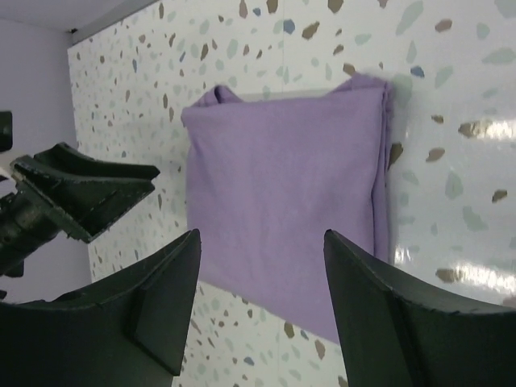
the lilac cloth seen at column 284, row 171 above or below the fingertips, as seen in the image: above
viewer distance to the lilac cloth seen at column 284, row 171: 0.29 m
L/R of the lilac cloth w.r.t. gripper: right
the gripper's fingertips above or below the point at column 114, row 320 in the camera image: above
